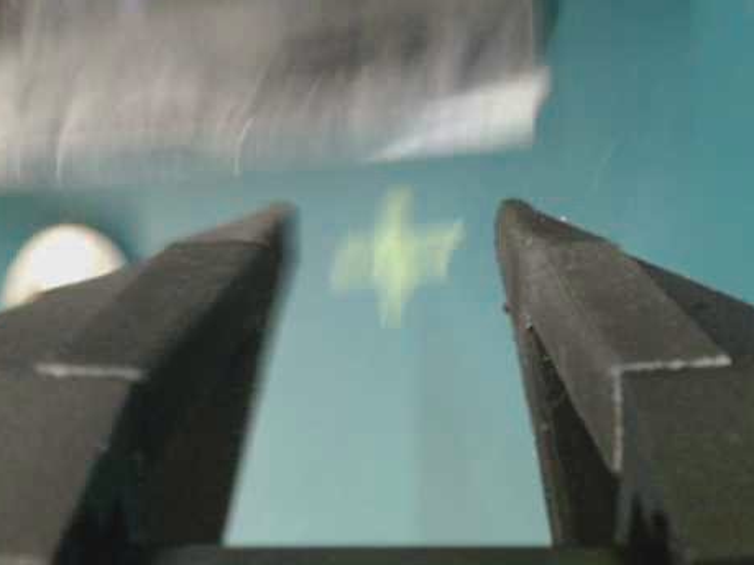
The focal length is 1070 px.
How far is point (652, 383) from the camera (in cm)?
8.7
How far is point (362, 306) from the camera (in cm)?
24.5
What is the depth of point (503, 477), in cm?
26.2
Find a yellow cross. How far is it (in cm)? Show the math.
Pixel: (398, 257)
Endpoints: (366, 232), (432, 281)
Size in pixels = sqrt((432 - 366)**2 + (281 - 232)**2) = 82 px
Physical size ~ 1.9 cm
Depth = focal length * physical size / size in pixels = 1070 * 1.9 / 82 = 24.8 cm
